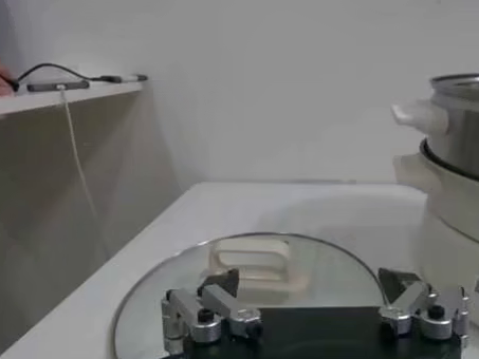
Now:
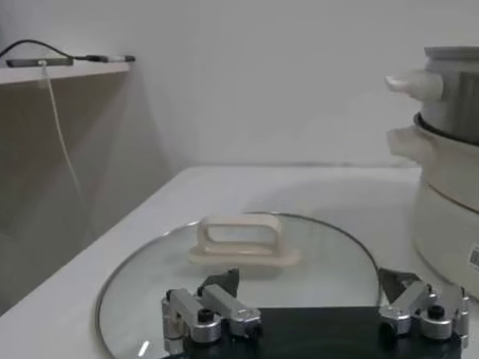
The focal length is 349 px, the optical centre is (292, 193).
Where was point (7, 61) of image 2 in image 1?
[28, 86]
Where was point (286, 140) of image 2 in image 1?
[293, 158]
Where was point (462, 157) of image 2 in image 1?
[467, 191]
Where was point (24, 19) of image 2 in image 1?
[43, 40]
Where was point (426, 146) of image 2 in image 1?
[431, 176]
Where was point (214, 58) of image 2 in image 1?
[224, 78]
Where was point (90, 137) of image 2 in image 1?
[102, 153]
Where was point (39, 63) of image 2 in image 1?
[58, 88]
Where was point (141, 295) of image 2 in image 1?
[154, 317]
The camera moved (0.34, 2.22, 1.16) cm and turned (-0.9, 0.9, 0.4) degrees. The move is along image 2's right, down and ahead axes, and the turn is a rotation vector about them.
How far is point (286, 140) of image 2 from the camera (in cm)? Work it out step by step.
Match in image 1: (293, 158)
Lens distortion: small
Corrected for the turn = (293, 158) rotated by (0.9, -0.9, -0.4) degrees = (287, 152)
Parallax in y = 152 - 140 = 12 px
Pixels from centre = 152 - 193 = -41 px
Depth = (focal length × move down - pixels from centre × move ahead) / parallax = (349 × 2.22 - (-41) × 1.16) / 12 = (774.78 - (-47.56)) / 12 = 822.34 / 12 = 68.5 cm
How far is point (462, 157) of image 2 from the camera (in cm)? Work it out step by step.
Match in image 1: (467, 191)
Lens distortion: small
Corrected for the turn = (467, 191) rotated by (0.9, -0.9, -0.4) degrees = (460, 184)
Parallax in y = 184 - 157 = 27 px
Pixels from centre = 184 - 193 = -9 px
Depth = (focal length × move down - pixels from centre × move ahead) / parallax = (349 × 2.22 - (-9) × 1.16) / 27 = (774.78 - (-10.44)) / 27 = 785.22 / 27 = 29.1 cm
